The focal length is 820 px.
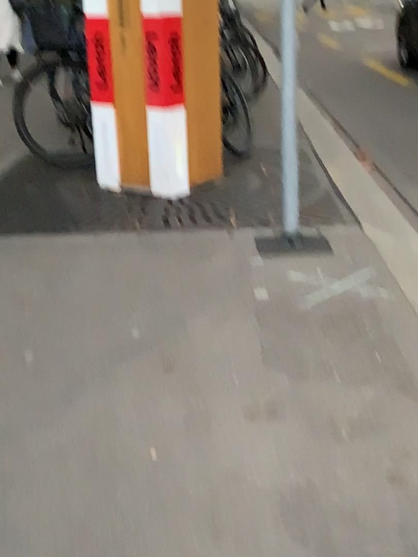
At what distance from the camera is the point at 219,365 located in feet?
8.62

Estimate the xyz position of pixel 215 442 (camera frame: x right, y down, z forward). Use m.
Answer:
(0.02, 0.44, 2.20)

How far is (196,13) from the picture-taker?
15.0 feet

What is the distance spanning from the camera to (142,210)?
447 cm

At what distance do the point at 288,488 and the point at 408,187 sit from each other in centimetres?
320

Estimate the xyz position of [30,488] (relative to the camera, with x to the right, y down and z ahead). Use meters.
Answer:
(-0.43, 0.51, 2.02)

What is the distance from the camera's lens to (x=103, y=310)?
3.09 meters

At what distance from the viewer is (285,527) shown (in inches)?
73.0

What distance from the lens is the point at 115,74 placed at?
180 inches

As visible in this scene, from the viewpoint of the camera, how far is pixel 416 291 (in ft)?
10.6

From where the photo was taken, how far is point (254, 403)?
2387 millimetres

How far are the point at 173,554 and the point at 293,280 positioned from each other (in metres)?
1.73

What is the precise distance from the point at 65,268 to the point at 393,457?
1.91 meters

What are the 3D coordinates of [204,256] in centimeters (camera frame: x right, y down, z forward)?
(-2, -10, 366)

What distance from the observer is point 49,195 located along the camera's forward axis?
480cm
